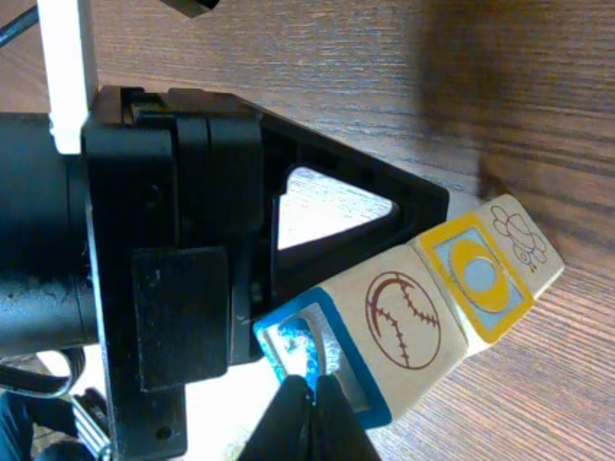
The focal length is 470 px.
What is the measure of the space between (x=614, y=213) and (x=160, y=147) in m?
0.126

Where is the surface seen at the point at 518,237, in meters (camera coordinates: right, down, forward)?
(0.063, 0.002, 0.139)

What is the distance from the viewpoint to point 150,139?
7.3cm

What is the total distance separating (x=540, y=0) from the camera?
132 millimetres

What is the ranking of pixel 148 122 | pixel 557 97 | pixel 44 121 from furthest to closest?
pixel 557 97
pixel 44 121
pixel 148 122

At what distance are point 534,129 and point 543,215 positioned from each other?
27 mm

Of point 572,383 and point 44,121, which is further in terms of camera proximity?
point 572,383

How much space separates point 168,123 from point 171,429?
56 mm

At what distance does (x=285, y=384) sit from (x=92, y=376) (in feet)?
1.601

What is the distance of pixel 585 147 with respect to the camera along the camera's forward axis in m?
0.133

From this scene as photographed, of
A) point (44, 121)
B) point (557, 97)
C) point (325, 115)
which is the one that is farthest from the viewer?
point (325, 115)

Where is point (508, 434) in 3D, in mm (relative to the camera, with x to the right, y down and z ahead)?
(75, 76, 175)

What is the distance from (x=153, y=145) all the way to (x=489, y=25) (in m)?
0.117

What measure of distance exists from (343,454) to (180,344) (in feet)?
0.116

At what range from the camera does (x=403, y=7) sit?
16.0 centimetres

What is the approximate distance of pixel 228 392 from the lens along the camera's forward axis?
31.2 cm

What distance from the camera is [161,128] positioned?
76 mm

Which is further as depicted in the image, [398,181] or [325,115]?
[325,115]

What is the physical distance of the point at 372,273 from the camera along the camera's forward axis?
0.338 ft

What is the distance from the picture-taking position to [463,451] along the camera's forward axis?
0.629ft

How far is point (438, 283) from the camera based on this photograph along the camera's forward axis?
11.2cm

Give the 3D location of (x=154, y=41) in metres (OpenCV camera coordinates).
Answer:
(-0.087, -0.108, 0.266)

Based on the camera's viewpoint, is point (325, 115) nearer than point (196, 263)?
No
